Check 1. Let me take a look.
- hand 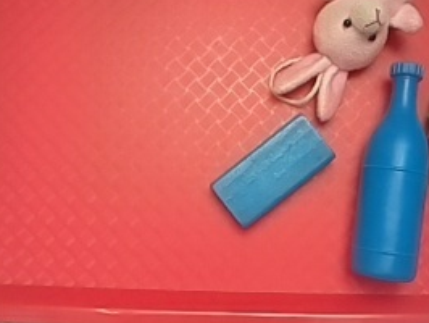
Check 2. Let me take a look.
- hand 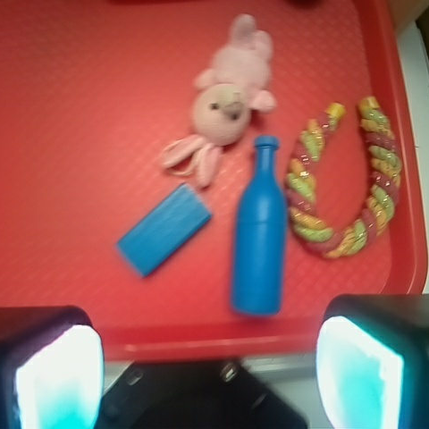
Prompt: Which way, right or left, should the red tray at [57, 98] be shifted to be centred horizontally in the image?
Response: Right.

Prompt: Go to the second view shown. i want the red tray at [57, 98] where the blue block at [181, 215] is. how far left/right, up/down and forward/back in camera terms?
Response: Right 94 mm, down 88 mm and back 22 mm.

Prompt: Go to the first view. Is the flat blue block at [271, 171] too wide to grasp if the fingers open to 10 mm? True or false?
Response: True.

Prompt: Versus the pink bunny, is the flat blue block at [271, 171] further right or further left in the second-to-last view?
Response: Left.

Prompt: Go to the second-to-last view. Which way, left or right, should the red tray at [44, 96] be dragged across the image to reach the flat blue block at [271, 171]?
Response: Right.

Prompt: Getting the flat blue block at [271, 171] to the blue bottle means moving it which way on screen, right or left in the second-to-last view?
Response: Right.

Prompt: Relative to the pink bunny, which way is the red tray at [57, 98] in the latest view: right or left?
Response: Left.

